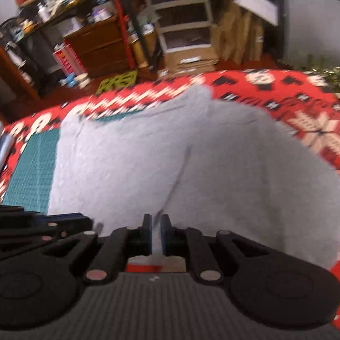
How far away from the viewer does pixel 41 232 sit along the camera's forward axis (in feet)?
0.338

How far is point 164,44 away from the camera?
1.388 meters

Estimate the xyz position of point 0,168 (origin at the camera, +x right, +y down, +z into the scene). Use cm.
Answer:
(-41.0, -0.5, 33.8)

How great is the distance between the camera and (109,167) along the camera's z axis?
250mm

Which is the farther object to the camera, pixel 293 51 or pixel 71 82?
pixel 71 82

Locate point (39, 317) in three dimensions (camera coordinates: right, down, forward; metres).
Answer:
(-0.035, 0.041, 0.032)

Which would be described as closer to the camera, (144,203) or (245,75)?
(144,203)

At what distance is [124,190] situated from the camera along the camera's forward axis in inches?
9.05

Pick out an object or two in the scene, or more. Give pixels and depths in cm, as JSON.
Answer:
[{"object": "green cutting mat", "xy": [32, 170], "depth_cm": 31.0}]

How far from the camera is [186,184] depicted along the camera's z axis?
0.216 m

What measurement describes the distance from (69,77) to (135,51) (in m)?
0.786

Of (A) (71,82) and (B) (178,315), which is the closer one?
(B) (178,315)

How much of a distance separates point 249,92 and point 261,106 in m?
0.036

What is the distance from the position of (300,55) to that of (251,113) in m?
1.242

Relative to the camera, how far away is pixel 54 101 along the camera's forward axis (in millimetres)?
1536

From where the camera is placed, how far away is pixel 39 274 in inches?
1.84

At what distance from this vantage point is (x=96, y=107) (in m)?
0.364

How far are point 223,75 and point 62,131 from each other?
31.4 centimetres
